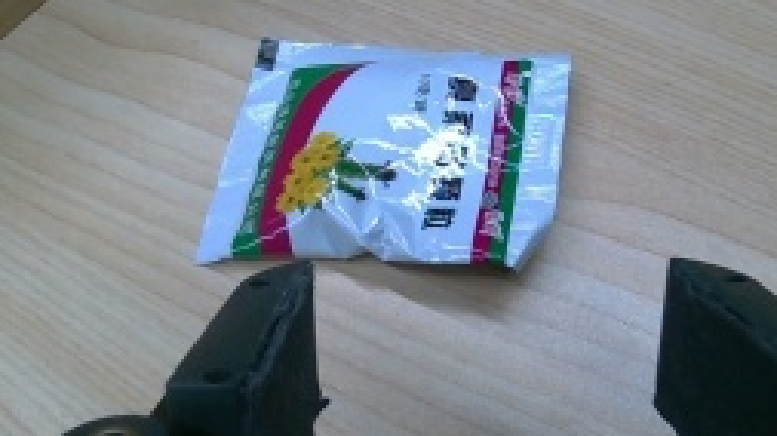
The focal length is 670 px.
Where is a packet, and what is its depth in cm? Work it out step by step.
Location: (394, 155)
Opposite edges: (228, 151), (556, 169)
Span in the image = sqrt((556 - 228)^2 + (169 - 151)^2) = 328 px
True span ≈ 8.0 cm
Depth = focal length * true span / span in the image = 670 * 8.0 / 328 = 16.3 cm
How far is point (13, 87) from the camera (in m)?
0.181
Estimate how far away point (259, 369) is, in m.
0.072
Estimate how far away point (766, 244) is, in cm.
15.3
